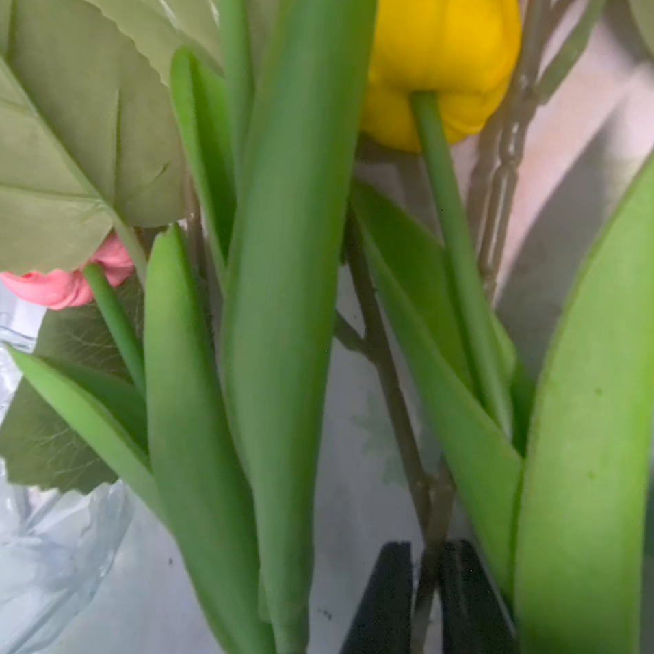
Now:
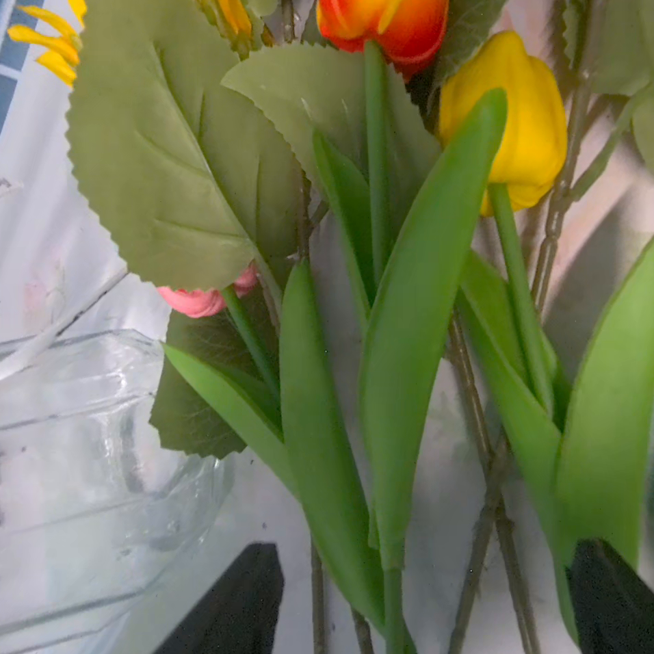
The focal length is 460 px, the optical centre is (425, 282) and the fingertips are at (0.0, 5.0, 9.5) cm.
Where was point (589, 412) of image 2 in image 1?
[561, 424]
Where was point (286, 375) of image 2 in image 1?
[152, 381]
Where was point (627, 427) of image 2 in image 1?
[617, 443]
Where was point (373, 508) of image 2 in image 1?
[263, 568]
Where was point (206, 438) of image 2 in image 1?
[68, 468]
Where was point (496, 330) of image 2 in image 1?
[424, 307]
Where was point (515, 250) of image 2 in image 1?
[453, 196]
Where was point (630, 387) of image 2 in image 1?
[619, 383]
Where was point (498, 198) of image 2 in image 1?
[425, 120]
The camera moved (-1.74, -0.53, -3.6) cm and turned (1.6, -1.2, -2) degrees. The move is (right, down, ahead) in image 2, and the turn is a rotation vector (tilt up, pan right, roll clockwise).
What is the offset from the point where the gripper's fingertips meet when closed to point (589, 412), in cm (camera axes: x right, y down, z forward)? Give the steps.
In image 1: (561, 424)
Lens distortion: small
Without the rotation = (561, 424) rotated by (-1.6, 1.2, 2) degrees = (567, 444)
Disparity in y = 444 - 412 = 32 px
Pixels from centre = 444 - 282 = 162 px
Depth = (focal length * move down - pixels from centre * move ahead) / disparity = (460 * (-0.53) - 162 * (-3.6)) / 32 = (-243.8 - (-583.2)) / 32 = 339.4 / 32 = 10.6 cm
Right of the camera: about 3.8 cm
Down from the camera: about 2.8 cm
From the fingertips = (right, down, depth) - fingertips = (3.8, 2.8, 10.6) - (0.0, 5.0, 9.5) = (3.8, -2.2, 1.1) cm
Between the fingers? no
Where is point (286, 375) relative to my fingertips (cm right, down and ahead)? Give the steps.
In image 1: (152, 381)
Lens distortion: small
Without the rotation = (152, 381) rotated by (-1.6, 1.2, 2) degrees = (160, 384)
Disparity in x = 160 - 286 = -126 px
Pixels from centre = 160 - 425 = -265 px
Depth = (focal length * move right - pixels from centre * move ahead) / disparity = (460 * (-1.74) - (-265) * (-3.6)) / (-126) = (-800.4 - 954) / (-126) = -1754.4 / (-126) = 13.9 cm
Right of the camera: about -4.2 cm
Down from the camera: about 2.6 cm
From the fingertips = (right, down, depth) - fingertips = (-4.2, 2.6, 13.9) - (0.0, 5.0, 9.5) = (-4.2, -2.4, 4.4) cm
Between the fingers? no
